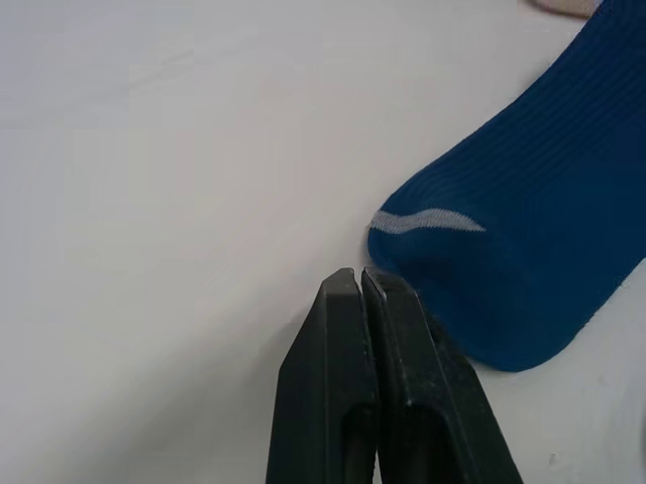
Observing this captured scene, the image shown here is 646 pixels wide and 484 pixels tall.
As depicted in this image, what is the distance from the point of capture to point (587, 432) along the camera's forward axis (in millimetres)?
112

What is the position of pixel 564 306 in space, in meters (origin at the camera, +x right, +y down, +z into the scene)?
(0.073, 0.021, 0.119)

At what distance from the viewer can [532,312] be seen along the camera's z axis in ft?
0.375

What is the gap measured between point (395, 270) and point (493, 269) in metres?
0.028

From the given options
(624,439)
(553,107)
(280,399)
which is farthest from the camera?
(553,107)

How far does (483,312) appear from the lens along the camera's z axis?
11.2cm

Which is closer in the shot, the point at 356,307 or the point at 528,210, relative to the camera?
the point at 356,307

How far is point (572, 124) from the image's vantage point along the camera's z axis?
0.148m

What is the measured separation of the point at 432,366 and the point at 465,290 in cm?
5.7

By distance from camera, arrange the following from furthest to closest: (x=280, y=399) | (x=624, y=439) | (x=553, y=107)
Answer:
(x=553, y=107) → (x=624, y=439) → (x=280, y=399)

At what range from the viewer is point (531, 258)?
0.402ft

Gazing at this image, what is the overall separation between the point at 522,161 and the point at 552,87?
39mm

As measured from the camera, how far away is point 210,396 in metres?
0.109

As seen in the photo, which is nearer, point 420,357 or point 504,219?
point 420,357

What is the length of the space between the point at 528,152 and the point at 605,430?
0.302ft

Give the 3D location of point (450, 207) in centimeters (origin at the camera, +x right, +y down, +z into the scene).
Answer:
(4.0, -1.0, 12.3)

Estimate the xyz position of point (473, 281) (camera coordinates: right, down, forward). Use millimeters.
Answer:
(44, 12, 114)

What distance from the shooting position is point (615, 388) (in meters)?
0.118

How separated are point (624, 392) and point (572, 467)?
2.9 centimetres

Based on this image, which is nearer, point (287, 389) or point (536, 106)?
point (287, 389)

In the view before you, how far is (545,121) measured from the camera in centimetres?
15.1

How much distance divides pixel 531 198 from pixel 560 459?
0.260 feet

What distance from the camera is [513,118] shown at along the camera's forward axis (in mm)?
154
